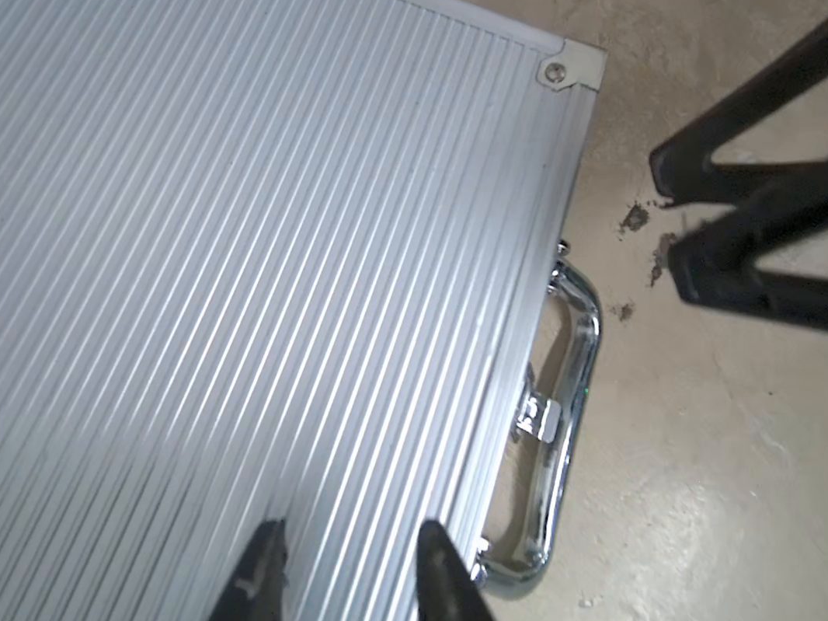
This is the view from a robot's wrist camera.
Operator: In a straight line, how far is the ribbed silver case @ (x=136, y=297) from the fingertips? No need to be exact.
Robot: approx 8cm
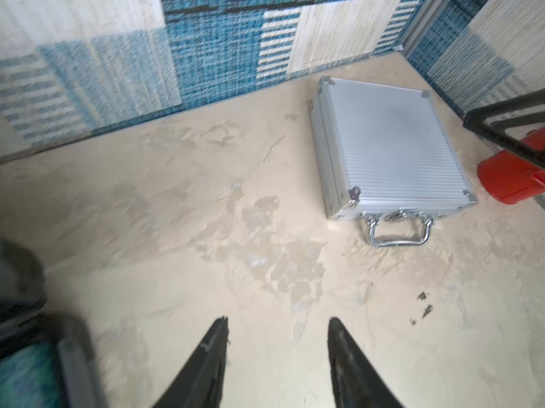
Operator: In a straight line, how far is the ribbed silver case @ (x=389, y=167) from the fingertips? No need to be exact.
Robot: approx 28cm
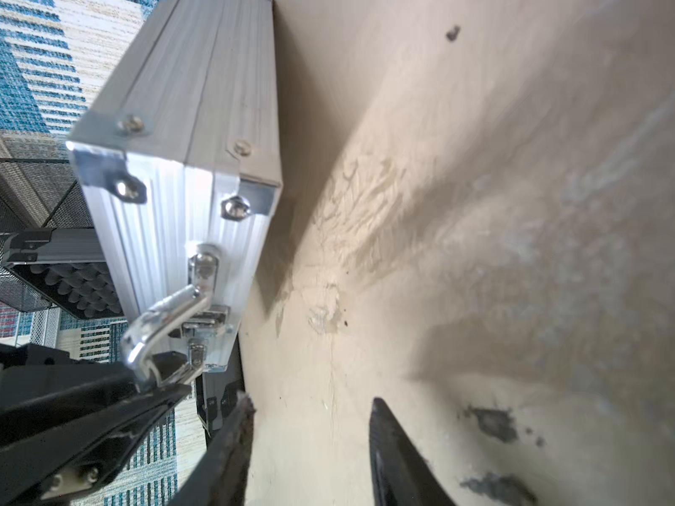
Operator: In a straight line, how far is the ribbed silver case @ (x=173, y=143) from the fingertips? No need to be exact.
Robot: approx 10cm
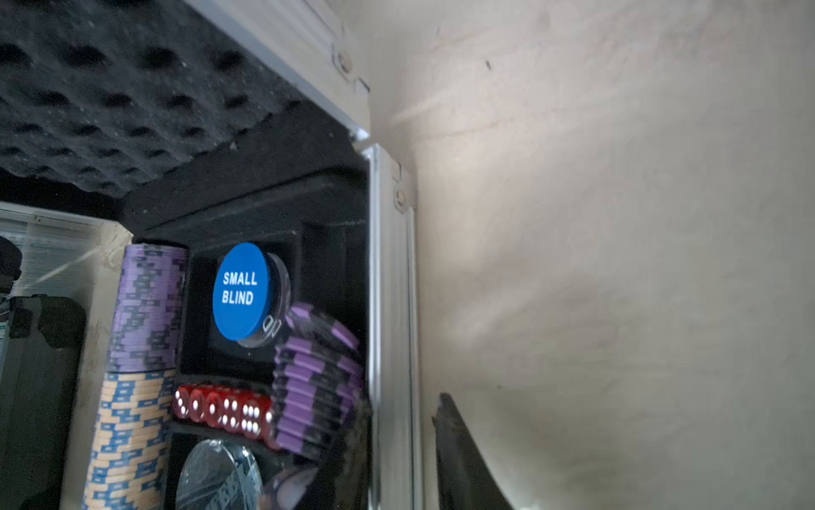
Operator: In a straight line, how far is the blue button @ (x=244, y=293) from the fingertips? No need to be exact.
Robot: approx 11cm
